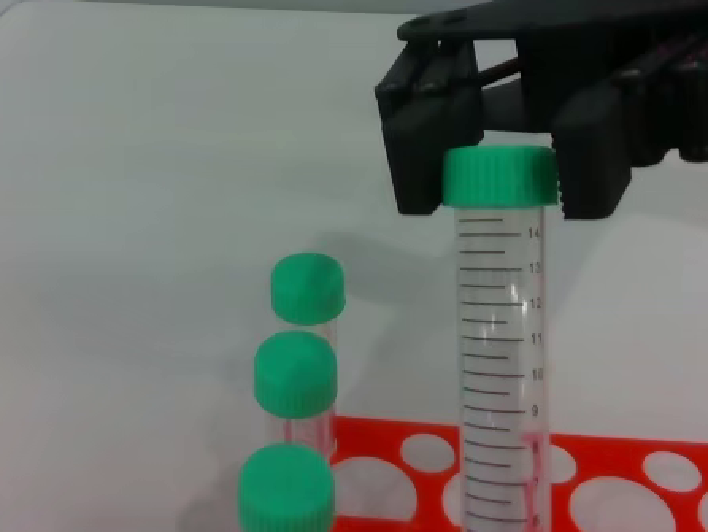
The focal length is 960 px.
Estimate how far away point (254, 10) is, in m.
0.77
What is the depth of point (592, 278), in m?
0.46
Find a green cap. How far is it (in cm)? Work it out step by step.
Position in the image: (284, 488)
Opposite edges: (238, 490), (334, 490)
Size in pixels = 334 - 238 = 96 px
Actual size: about 2.0 cm
Distance from the camera = focal length * actual size / size in pixels = 960 * 2.0 / 96 = 20.0 cm
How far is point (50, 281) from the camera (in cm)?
46.1
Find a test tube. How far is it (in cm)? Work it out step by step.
Position in the image: (296, 361)
Opposite edges: (254, 394), (335, 394)
Size in pixels = 335 - 254 = 81 px
Actual size: about 2.0 cm
Distance from the camera = focal length * actual size / size in pixels = 960 * 2.0 / 81 = 23.7 cm
